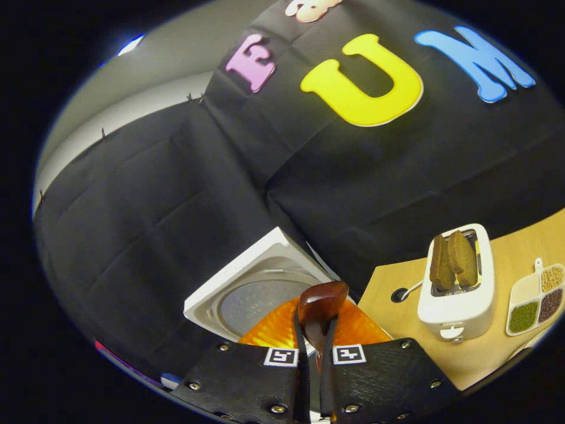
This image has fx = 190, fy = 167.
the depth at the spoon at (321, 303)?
Around 3.5 in
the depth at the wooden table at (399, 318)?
Around 13.3 in
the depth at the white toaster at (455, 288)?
Around 6.8 in
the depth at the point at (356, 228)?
Around 23.8 in
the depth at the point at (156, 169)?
Around 31.1 in
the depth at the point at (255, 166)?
Around 27.0 in
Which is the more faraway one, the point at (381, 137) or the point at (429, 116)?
The point at (381, 137)
